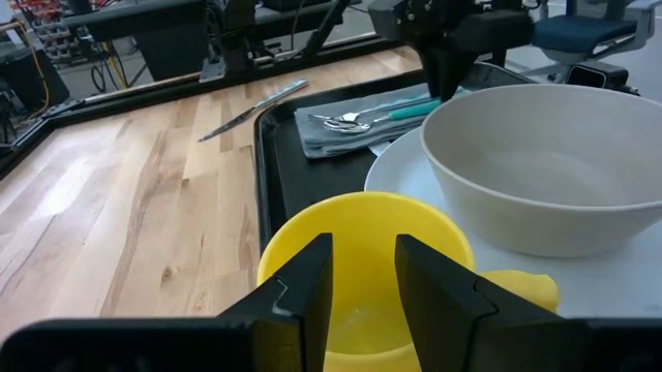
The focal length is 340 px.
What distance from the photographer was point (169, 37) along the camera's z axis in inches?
60.30

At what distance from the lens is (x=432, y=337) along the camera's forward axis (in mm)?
76

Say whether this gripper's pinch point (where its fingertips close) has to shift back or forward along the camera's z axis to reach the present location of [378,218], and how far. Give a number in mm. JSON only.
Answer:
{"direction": "forward", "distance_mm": 74}

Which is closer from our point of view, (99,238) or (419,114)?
(99,238)

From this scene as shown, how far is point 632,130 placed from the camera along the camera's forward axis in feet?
0.771

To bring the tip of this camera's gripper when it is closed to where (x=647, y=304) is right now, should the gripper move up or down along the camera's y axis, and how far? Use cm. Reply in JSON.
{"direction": "down", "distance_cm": 4.7}

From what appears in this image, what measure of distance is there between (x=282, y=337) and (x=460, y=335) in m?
0.036

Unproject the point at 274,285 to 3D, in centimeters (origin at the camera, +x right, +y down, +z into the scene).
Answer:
(-1.3, 2.0, 7.1)

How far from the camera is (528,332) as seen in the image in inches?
1.75

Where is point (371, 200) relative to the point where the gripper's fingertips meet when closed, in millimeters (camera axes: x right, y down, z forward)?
(10, -13, 71)

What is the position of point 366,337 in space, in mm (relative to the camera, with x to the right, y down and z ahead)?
(20, 90, 203)

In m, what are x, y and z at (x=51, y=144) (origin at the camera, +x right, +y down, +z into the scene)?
(-0.476, -0.077, 0.557)

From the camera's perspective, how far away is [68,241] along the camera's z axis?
333mm

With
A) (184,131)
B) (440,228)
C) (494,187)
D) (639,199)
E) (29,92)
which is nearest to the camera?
(440,228)

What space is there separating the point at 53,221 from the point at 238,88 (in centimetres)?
37.6

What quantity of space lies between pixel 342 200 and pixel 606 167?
0.219 meters

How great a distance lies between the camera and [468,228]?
0.829ft

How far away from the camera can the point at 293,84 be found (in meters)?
0.580

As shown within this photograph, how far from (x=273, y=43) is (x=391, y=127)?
0.488m

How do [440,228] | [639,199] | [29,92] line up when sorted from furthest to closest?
[29,92]
[639,199]
[440,228]

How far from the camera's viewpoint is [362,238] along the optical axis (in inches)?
7.46

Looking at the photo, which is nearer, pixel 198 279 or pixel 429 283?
pixel 429 283

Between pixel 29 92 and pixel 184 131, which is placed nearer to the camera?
pixel 184 131

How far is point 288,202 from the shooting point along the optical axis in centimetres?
32.7

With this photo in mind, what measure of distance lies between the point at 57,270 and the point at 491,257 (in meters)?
0.369

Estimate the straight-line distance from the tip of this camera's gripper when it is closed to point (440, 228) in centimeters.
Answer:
6.7

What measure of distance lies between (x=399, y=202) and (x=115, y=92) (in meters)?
0.744
